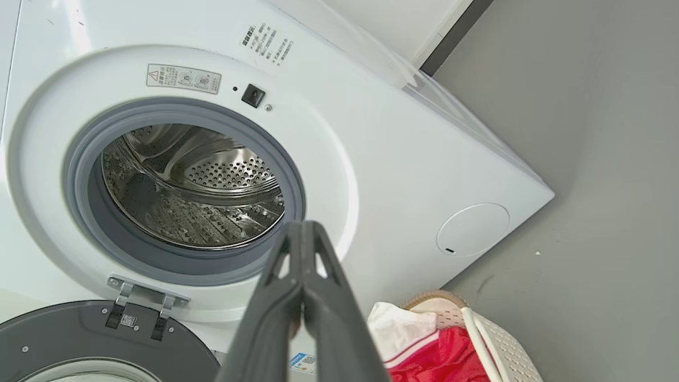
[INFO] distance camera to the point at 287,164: 49 centimeters
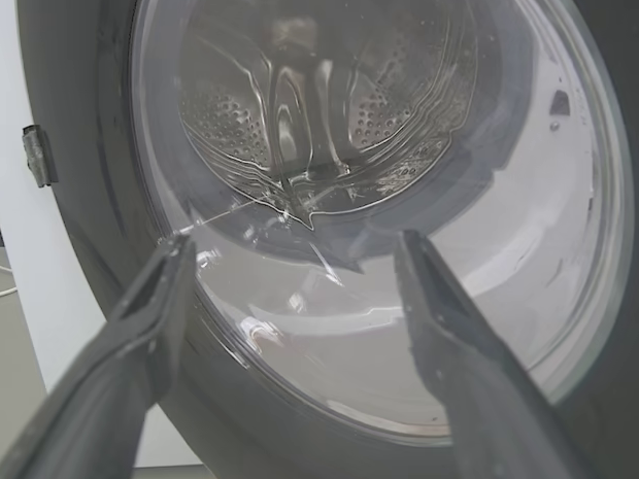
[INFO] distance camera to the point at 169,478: 64 centimeters
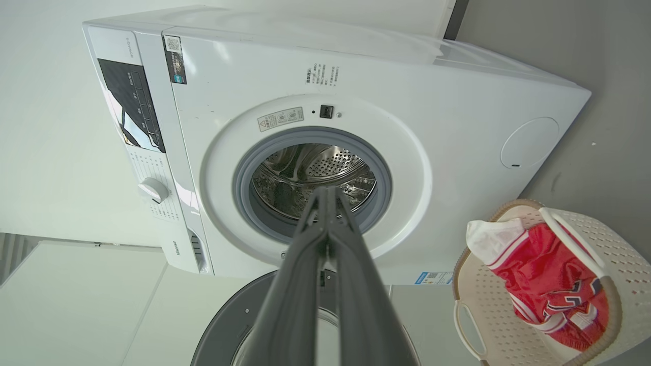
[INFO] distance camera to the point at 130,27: 34 centimeters
